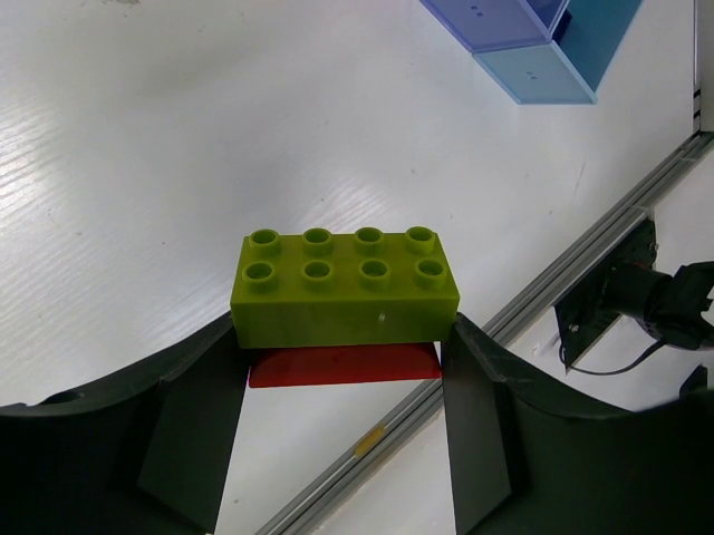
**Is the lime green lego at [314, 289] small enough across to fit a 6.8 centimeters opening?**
Yes

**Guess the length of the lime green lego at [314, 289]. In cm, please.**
Around 6.3 centimeters long.

